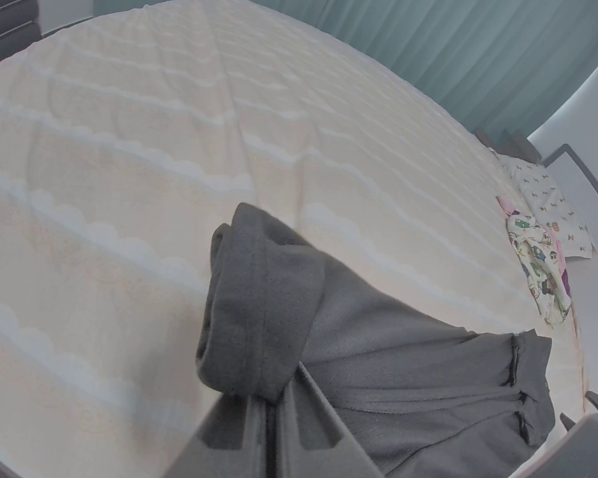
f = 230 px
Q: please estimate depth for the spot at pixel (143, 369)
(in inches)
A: 3.6 in.
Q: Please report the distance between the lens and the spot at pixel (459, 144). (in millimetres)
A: 709 mm.
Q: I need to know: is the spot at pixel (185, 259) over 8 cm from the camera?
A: Yes.
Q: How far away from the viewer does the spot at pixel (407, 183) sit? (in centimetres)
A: 31.9 cm.
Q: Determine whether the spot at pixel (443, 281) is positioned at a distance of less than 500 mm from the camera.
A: Yes.
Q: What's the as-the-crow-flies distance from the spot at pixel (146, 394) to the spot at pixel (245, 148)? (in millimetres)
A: 198 mm.
